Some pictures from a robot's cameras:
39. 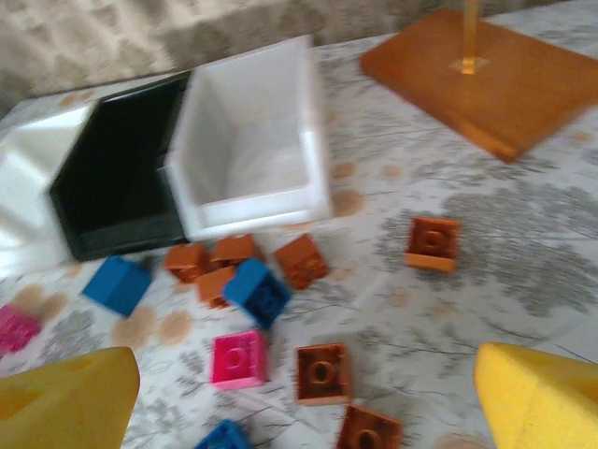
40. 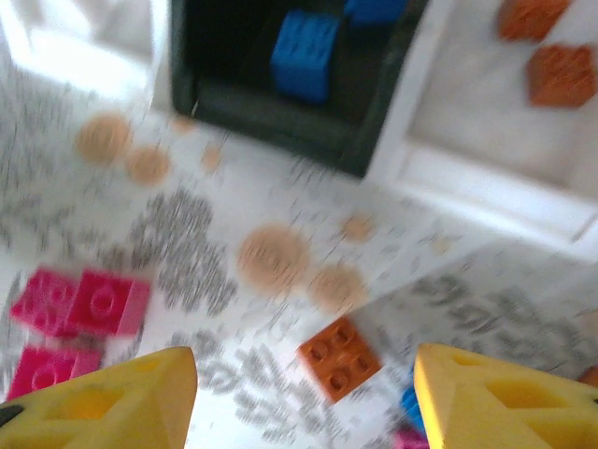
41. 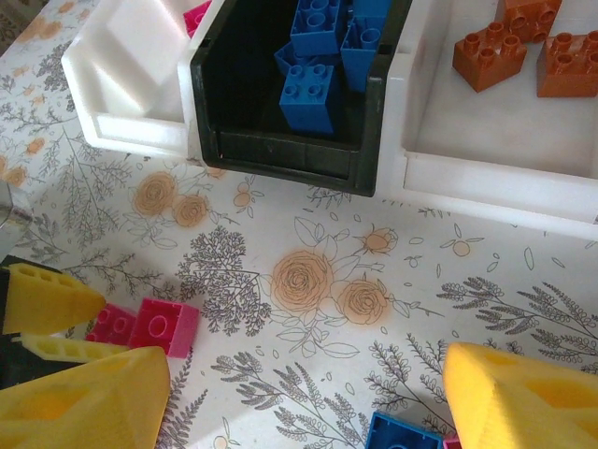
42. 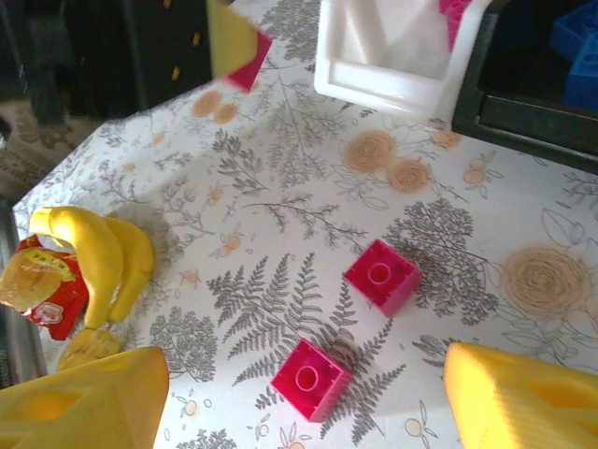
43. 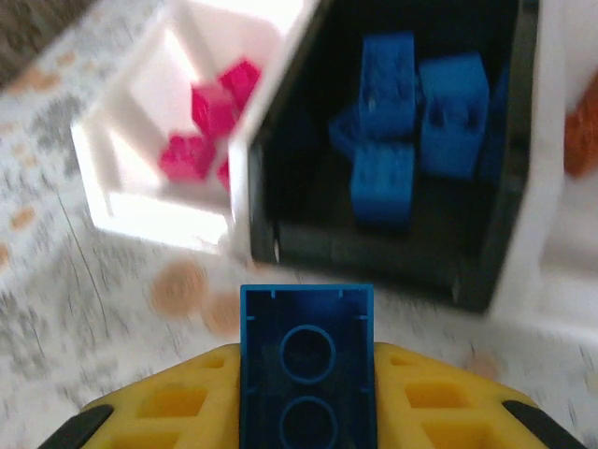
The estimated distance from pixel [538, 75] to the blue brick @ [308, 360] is 15.9 centimetres.
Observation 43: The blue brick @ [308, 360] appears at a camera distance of 8.7 centimetres.
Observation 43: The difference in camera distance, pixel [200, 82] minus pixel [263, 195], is 11.7 centimetres.
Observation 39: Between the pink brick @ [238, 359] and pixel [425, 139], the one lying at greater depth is pixel [425, 139].
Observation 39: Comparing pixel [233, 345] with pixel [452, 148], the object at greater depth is pixel [452, 148].
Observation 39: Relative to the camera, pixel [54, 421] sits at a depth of 6.4 centimetres.
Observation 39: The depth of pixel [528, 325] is 22.0 centimetres.
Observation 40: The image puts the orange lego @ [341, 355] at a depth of 18.0 centimetres.
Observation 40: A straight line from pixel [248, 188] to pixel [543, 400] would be 19.0 centimetres long.
